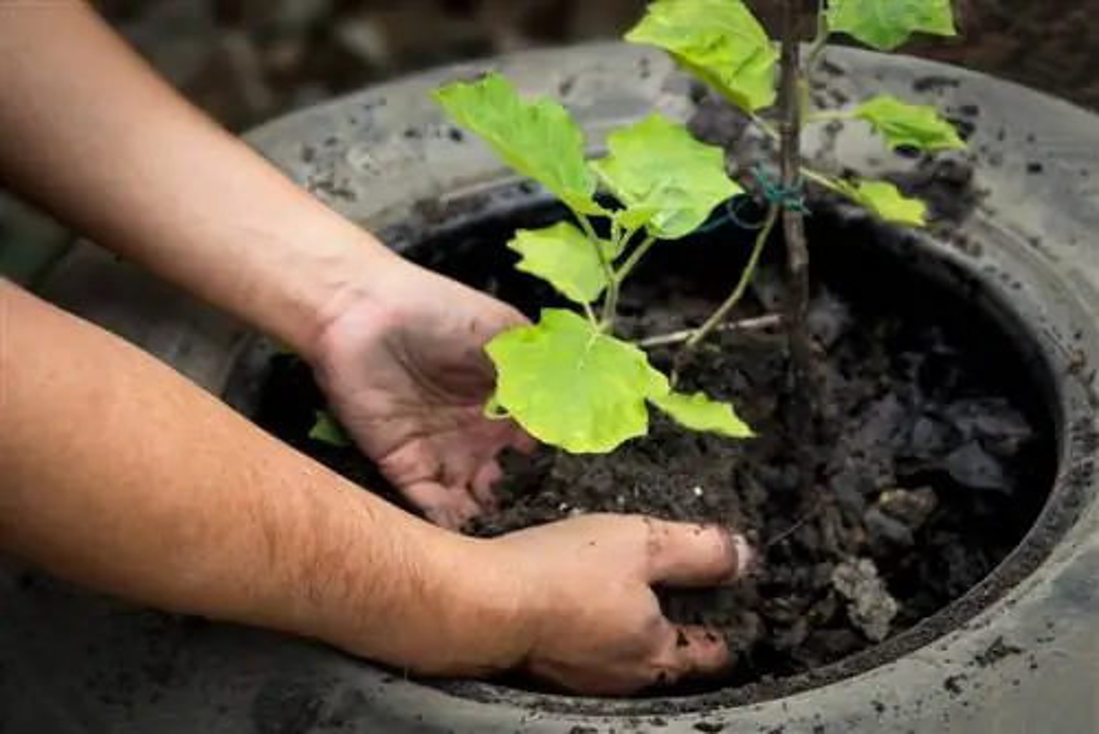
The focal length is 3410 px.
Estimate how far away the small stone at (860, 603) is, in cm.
150.1
